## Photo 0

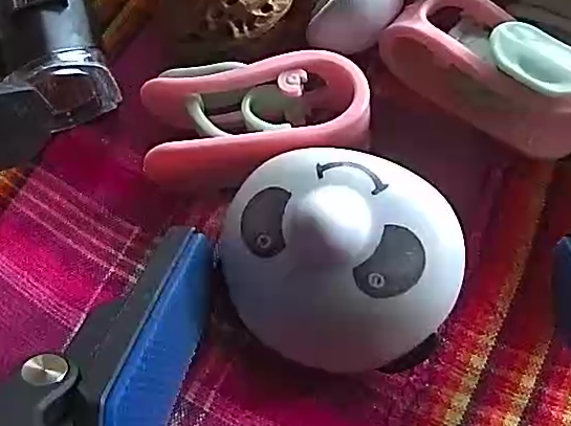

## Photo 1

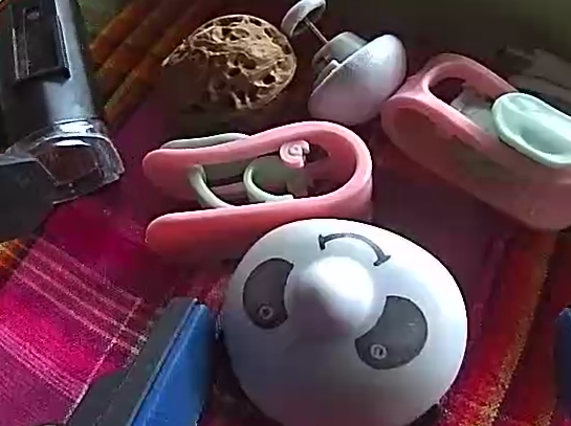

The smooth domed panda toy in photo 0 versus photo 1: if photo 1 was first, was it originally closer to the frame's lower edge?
yes
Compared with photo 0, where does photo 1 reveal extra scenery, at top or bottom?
top
